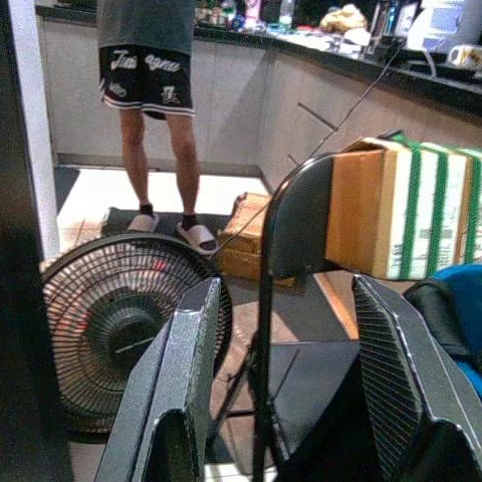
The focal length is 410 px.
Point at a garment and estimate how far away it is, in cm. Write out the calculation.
Position in the image: (130, 69)
Endpoints: (146, 47), (146, 112)
Size in pixels = 112 - 47 = 65 px
True size: about 20.0 cm
Distance from the camera = focal length * true size / size in pixels = 410 * 20.0 / 65 = 126.2 cm
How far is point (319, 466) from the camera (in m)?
0.46
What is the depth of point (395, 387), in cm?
7.9
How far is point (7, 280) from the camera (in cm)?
31.1
